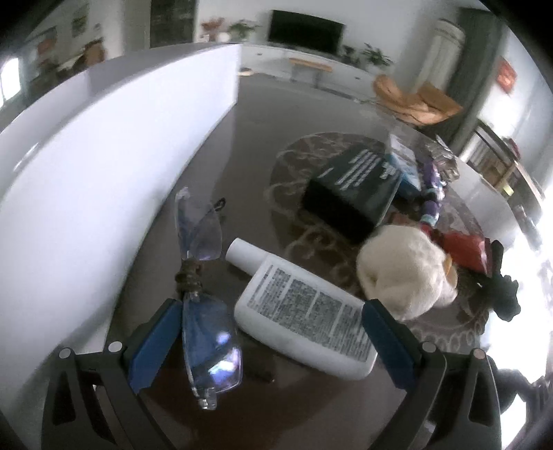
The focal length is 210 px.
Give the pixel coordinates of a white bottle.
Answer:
(304, 312)

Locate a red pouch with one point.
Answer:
(465, 249)

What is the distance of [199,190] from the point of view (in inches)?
6.18

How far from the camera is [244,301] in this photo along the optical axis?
0.338ft

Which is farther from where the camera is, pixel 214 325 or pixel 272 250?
pixel 272 250

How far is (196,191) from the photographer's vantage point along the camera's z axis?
15.6 cm

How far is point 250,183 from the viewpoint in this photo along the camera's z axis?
0.546 feet

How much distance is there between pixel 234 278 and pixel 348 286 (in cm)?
7.2

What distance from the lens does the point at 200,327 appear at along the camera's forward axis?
88 mm

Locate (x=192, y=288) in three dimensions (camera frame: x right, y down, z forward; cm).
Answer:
(-4.0, 2.5, 10.1)

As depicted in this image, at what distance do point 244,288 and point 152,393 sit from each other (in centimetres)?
8.4

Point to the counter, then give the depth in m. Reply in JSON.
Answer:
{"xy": [249, 138], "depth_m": 0.204}

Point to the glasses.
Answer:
[204,305]

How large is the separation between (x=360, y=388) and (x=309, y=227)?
113 mm

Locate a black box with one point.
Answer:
(356, 187)

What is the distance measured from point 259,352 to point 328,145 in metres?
0.211

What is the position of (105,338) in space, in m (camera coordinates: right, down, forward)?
(-0.105, 0.063, 0.094)

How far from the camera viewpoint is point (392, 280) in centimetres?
11.5

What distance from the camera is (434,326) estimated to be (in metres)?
0.109

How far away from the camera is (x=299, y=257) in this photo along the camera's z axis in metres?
0.136

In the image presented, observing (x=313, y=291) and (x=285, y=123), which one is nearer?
(x=313, y=291)

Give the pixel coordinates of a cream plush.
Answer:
(404, 273)

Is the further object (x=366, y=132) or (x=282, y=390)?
(x=366, y=132)
